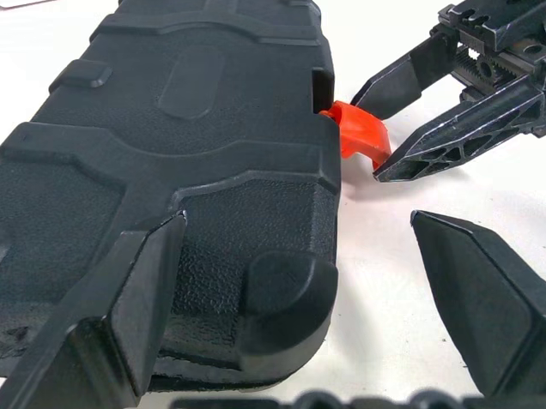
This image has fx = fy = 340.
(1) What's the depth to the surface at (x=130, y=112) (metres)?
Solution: 0.141 metres
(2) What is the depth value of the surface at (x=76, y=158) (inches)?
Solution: 4.9 inches
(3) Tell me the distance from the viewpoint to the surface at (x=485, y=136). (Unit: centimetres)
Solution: 15.3 centimetres
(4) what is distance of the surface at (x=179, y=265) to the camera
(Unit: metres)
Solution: 0.101 metres
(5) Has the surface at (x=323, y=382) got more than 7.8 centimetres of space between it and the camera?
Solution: Yes
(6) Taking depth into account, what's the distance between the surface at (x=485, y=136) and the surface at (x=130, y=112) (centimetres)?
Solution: 15.8 centimetres
